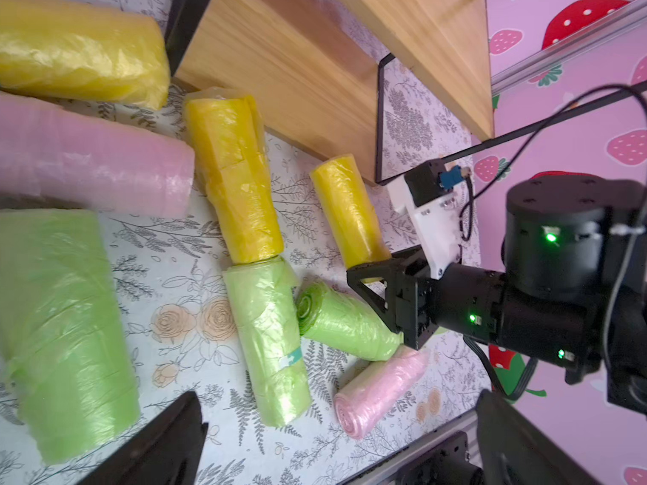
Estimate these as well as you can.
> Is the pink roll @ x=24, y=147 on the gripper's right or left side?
Left, I think.
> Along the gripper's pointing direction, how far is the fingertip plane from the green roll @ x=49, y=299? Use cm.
Approximately 6.8 centimetres.
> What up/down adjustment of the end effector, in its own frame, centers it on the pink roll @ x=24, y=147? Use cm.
Move 5.9 centimetres up.
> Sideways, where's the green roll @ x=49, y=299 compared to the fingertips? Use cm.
Looks like 16.8 centimetres left.
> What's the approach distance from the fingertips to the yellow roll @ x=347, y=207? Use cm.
Around 21.4 centimetres forward.
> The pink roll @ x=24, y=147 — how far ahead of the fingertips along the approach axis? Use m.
About 0.105 metres, forward only.
